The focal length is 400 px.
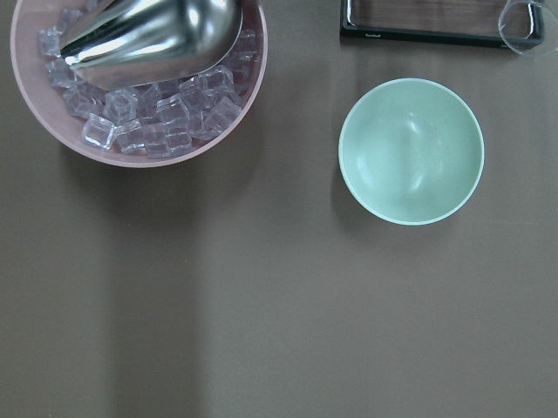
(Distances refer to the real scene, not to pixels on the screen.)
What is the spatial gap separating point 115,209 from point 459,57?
1.296ft

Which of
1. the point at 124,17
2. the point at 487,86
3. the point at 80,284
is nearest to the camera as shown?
the point at 124,17

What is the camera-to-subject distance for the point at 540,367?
425 mm

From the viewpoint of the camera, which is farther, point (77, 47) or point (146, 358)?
point (146, 358)

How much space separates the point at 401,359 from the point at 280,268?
15.7 centimetres

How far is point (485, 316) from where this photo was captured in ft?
1.391

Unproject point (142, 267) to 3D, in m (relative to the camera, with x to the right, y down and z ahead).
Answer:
(-0.138, 0.060, 0.405)

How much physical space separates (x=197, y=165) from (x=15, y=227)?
18.9 cm

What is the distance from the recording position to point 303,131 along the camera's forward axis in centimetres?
42.0

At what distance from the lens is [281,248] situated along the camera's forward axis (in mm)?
414

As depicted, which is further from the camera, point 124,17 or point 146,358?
point 146,358

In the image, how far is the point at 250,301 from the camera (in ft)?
1.345

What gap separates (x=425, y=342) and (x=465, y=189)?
0.165 meters

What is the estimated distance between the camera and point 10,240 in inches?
15.66

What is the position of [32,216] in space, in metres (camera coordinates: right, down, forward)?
(-0.246, 0.009, 0.400)

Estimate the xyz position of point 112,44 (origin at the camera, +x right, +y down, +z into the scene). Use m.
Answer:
(-0.133, -0.129, 0.318)

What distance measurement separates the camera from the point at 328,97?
0.423m

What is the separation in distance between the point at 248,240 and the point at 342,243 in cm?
9.7

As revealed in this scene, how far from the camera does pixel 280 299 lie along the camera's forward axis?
1.352 feet

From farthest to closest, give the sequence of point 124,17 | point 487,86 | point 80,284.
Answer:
point 487,86 → point 80,284 → point 124,17

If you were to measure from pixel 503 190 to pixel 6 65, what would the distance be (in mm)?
530

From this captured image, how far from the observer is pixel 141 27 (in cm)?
31.4

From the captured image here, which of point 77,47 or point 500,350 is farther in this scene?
point 500,350
